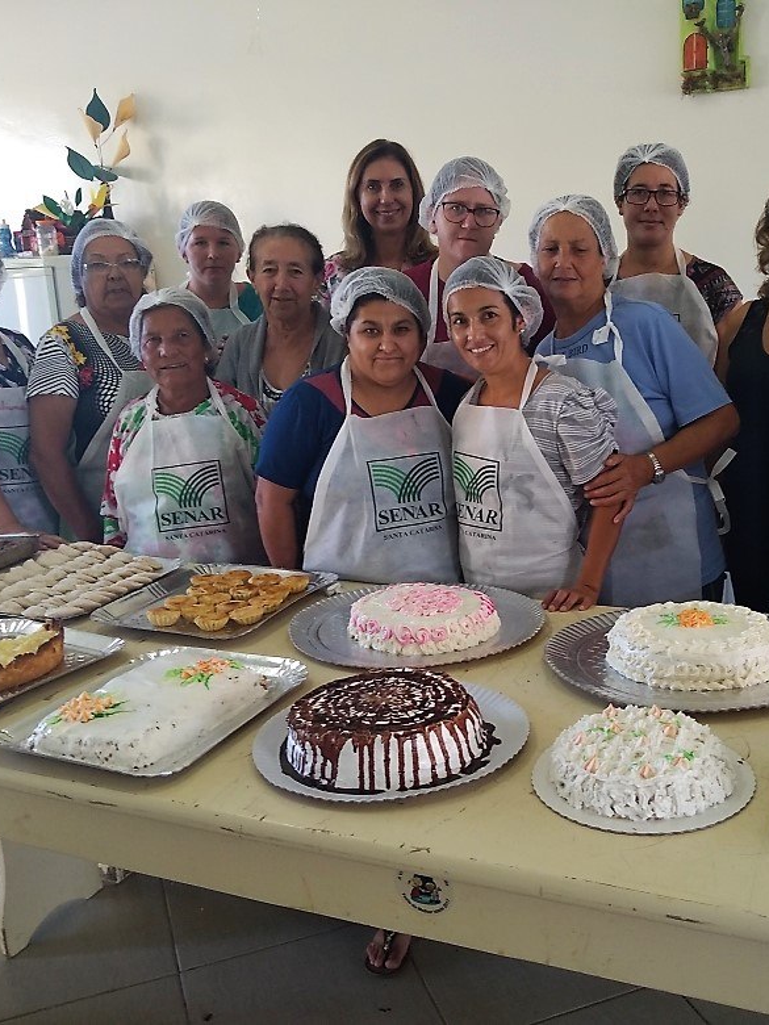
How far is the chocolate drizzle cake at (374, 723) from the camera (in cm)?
136.1
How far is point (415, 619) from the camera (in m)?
1.856
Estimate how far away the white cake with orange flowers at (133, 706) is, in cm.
149.3
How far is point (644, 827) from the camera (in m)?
1.236
